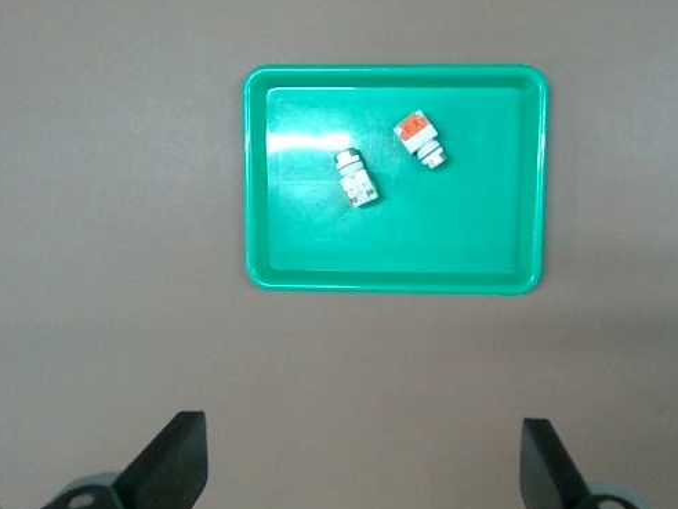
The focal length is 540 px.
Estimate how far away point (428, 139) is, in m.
0.59
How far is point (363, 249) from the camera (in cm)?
63.4
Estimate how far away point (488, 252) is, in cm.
62.8
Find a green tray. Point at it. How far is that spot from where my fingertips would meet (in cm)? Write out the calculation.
Where the fingertips would meet: pixel (364, 449), depth: about 16.4 cm
Green tray: pixel (456, 227), depth: about 62.6 cm
Forward = object depth - fingertip depth = 62.6 - 16.4 = 46.2 cm
Right of the fingertips: about 7.8 cm
Down from the fingertips: about -8.4 cm
Distance = sqrt(forward^2 + right^2 + down^2) = sqrt(46.2^2 + 7.8^2 + (-8.4)^2) = 47.6 cm
